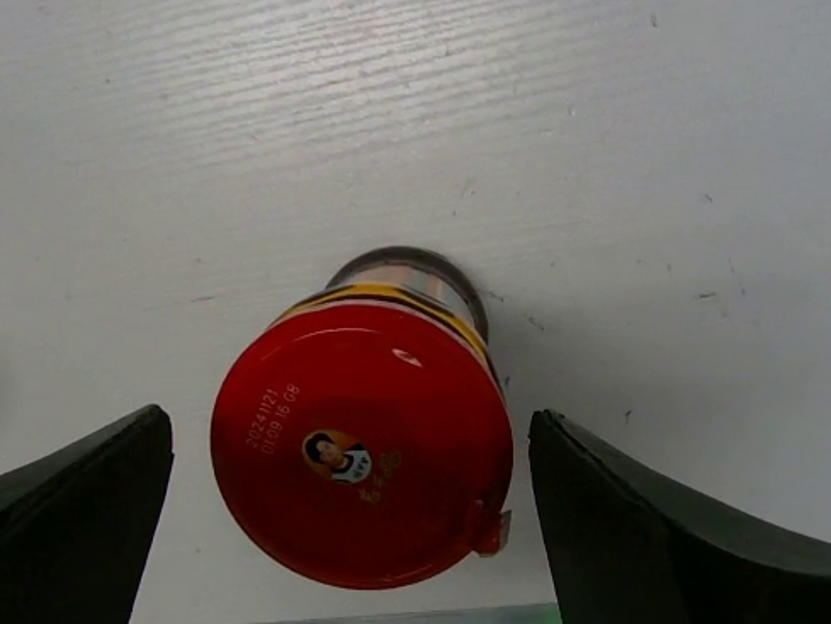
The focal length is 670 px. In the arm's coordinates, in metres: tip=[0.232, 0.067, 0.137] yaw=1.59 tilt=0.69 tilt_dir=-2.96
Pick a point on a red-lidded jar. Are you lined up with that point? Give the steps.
Red-lidded jar: at (361, 442)
Where the gripper would land, going straight down: (349, 424)
Gap right in the image: about 0.004 m
Gap up in the image: about 0.000 m
Image right, in the arm's axes = (cos(yaw), sin(yaw)) = (cos(1.59), sin(1.59)) = (-0.019, 1.000)
Image up, in the arm's axes = (-sin(yaw), cos(yaw)) = (-1.000, -0.019)
Move = gap right * image right + gap up * image up = 0.004 * (-0.019, 1.000) + 0.000 * (-1.000, -0.019) = (0.000, 0.004) m
New position = tip + move = (0.232, 0.067) + (0.000, 0.004) = (0.232, 0.071) m
Distance to move = sqrt(0.000^2 + 0.004^2) = 0.004 m
Lined up (within 0.02 m)? 0.004 < 0.02, so yes
